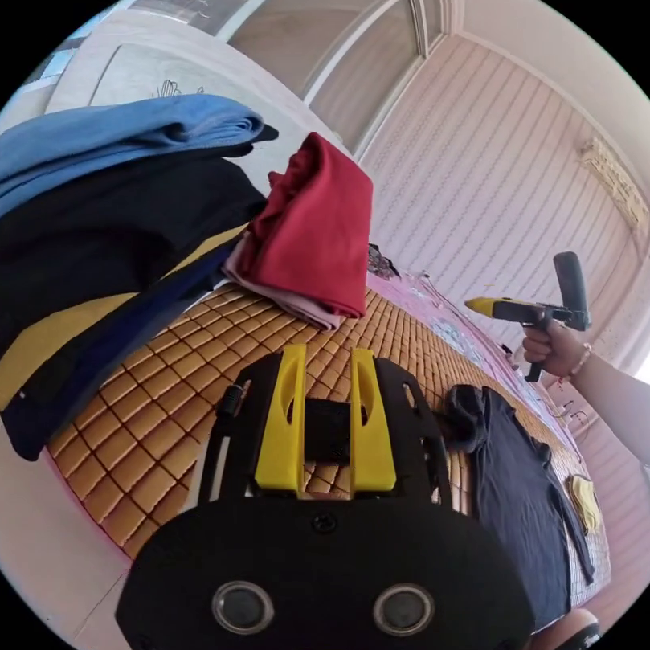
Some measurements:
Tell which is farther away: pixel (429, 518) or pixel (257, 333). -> pixel (257, 333)
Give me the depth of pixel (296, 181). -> 0.474 metres
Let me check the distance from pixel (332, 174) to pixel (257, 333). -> 0.422 metres
